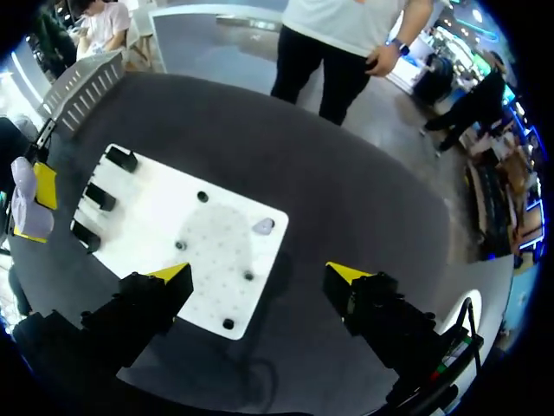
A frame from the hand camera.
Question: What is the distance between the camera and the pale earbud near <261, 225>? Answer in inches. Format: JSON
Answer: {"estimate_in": 7.6}

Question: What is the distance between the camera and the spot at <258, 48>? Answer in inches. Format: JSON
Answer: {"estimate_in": 52.9}

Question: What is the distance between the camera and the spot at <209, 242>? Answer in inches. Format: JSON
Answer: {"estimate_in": 7.4}

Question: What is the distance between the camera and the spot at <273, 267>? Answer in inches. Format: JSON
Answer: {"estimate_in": 7.6}

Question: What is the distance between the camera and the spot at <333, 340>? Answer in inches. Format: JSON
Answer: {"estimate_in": 6.7}

